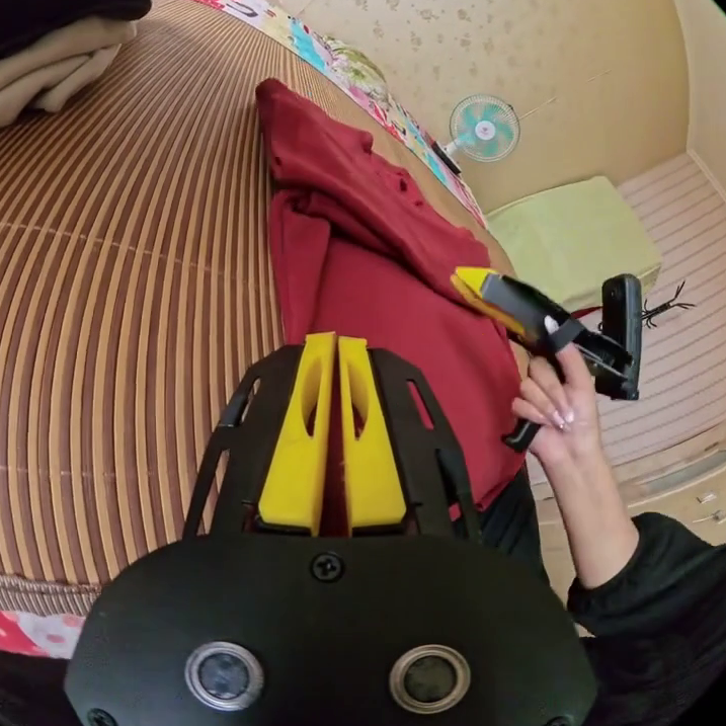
pixel (x=551, y=273) to pixel (x=490, y=130) depth separation	2.6 feet
depth to pixel (x=534, y=256)	6.5 feet
lens-to-pixel (x=543, y=209) distance	6.2 feet
